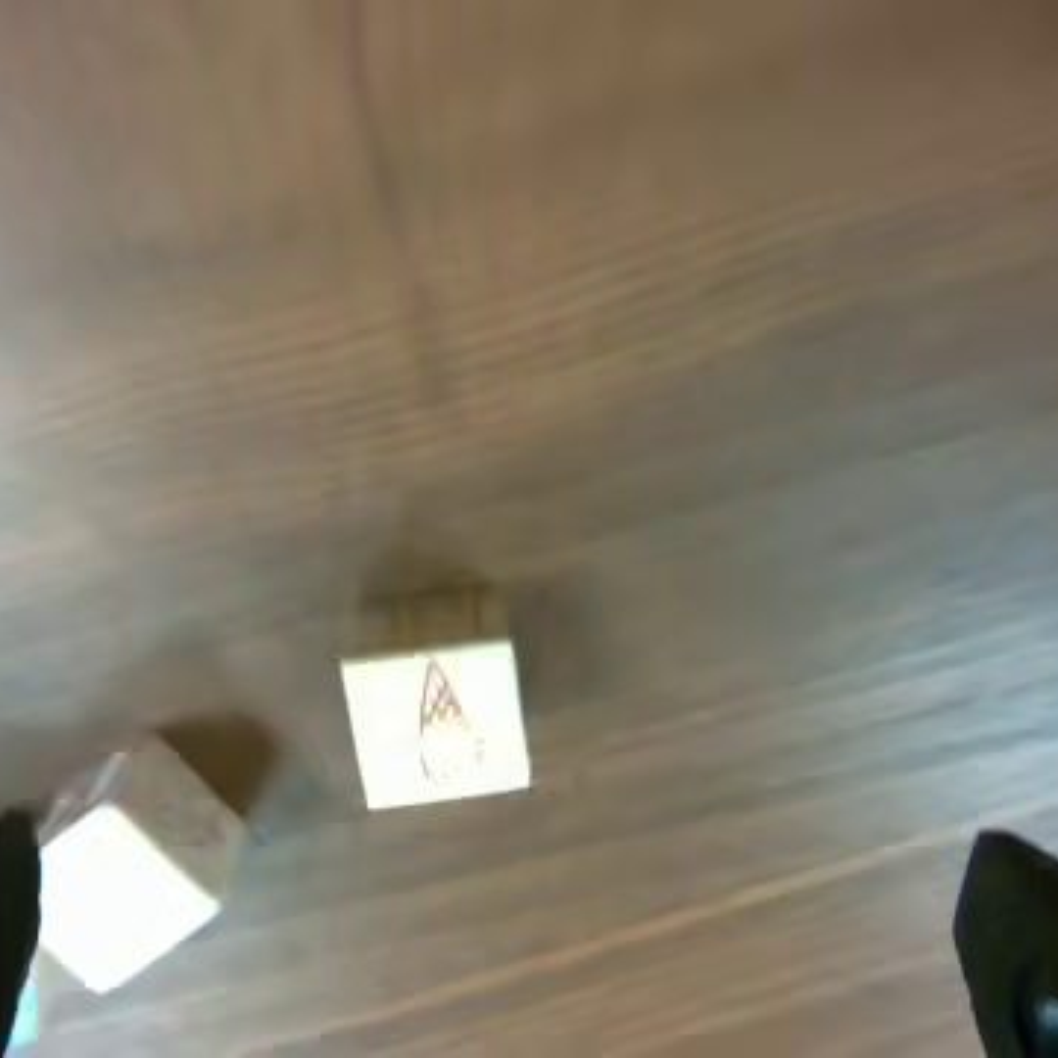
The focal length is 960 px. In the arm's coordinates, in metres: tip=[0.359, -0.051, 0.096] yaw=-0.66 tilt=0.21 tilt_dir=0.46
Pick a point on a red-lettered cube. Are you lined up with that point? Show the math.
Red-lettered cube: pixel (439, 724)
Spot straight below the gripper: (458, 605)
Offset right in the picture ~ -0.004 m
Offset up in the picture ~ -0.019 m
Picture right, in the arm's axes = (cos(yaw), sin(yaw)) = (cos(-0.66), sin(-0.66)) = (0.790, -0.613)
Picture up, in the arm's axes = (-sin(yaw), cos(yaw)) = (0.613, 0.790)
Move = offset right * picture right + offset up * picture up = -0.004 * (0.790, -0.613) + (-0.019) * (0.613, 0.790) = (-0.015, -0.013) m
Goal = tip + move = (0.359, -0.051) + (-0.015, -0.013) = (0.344, -0.064) m
Length of the move = sqrt((-0.015)**2 + (-0.013)**2) = 0.01985 m
Lined up (within 0.02 m)? 0.01985 < 0.02, so yes
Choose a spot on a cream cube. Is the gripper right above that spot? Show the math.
Cream cube: pixel (136, 853)
Spot straight below the gripper: (458, 605)
Offset right in the picture ~ -0.060 m
Offset up in the picture ~ -0.042 m
Picture right, in the arm's axes = (cos(yaw), sin(yaw)) = (cos(-0.66), sin(-0.66)) = (0.790, -0.613)
Picture up, in the arm's axes = (-sin(yaw), cos(yaw)) = (0.613, 0.790)
Move = offset right * picture right + offset up * picture up = -0.060 * (0.790, -0.613) + (-0.042) * (0.613, 0.790) = (-0.073, 0.004) m
Goal = tip + move = (0.359, -0.051) + (-0.073, 0.004) = (0.286, -0.047) m
Length of the move = sqrt((-0.073)**2 + 0.004**2) = 0.073 m
Lined up (within 0.02 m)? 0.073 >= 0.02, so no
